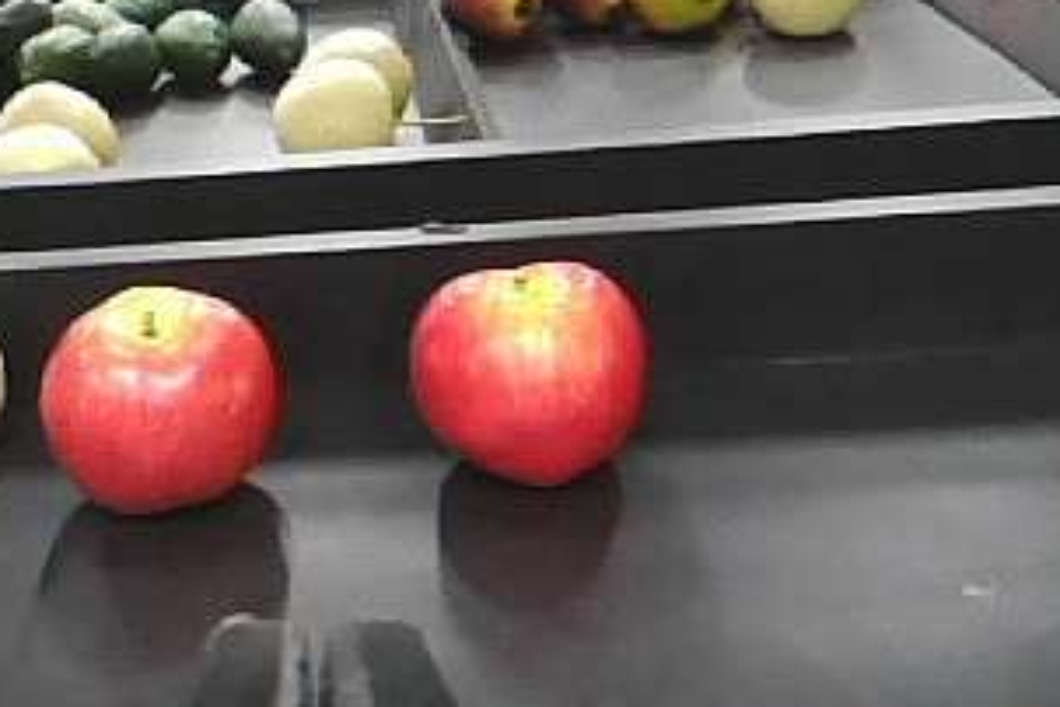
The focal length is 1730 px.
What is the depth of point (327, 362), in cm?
83.6
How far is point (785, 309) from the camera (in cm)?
81.7
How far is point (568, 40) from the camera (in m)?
1.401
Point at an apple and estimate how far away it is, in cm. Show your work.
Pixel: (533, 355)
Endpoints: (414, 372), (645, 372)
Size in pixels = 645 - 414 = 231 px
Physical size ≈ 9.5 cm
Depth = focal length · physical size / size in pixels = 1730 · 9.5 / 231 = 71.1 cm
